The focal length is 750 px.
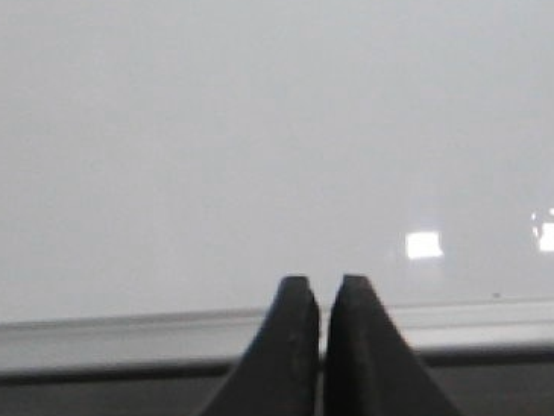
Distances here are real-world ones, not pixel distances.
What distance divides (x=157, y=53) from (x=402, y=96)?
0.10 m

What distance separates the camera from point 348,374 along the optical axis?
0.09m

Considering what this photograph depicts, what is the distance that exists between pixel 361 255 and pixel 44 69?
15.3cm

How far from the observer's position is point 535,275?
28.6 centimetres

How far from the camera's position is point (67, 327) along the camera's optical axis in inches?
12.01

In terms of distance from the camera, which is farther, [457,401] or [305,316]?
[457,401]

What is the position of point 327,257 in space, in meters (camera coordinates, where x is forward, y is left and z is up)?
(0.296, -0.020, -0.019)

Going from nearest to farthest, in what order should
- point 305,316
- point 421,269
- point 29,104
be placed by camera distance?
point 305,316, point 421,269, point 29,104

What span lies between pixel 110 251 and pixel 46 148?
1.99 inches

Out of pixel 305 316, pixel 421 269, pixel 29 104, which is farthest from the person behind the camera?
pixel 29 104

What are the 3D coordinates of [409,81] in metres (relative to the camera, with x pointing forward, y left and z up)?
(0.296, -0.053, 0.051)

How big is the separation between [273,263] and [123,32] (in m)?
0.12

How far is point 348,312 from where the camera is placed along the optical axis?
3.96 inches

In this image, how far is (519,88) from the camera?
0.29 metres

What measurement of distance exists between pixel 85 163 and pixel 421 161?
0.445 ft

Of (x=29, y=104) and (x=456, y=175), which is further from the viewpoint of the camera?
(x=29, y=104)

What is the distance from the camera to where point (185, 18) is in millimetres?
311

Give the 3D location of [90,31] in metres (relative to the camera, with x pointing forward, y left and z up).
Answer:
(0.316, 0.079, 0.075)

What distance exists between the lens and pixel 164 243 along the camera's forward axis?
305mm

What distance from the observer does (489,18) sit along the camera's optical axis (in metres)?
0.29

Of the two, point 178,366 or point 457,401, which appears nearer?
point 178,366

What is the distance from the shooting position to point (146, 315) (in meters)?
0.30

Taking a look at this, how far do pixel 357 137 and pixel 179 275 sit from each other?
0.291 ft
